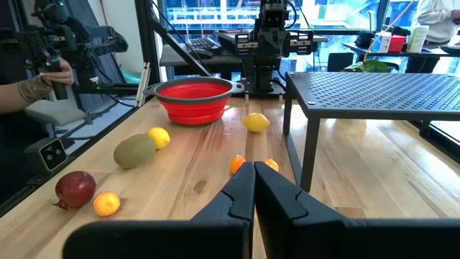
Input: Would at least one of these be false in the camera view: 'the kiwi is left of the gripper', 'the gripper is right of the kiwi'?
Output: No.
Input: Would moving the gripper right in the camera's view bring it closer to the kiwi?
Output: No.
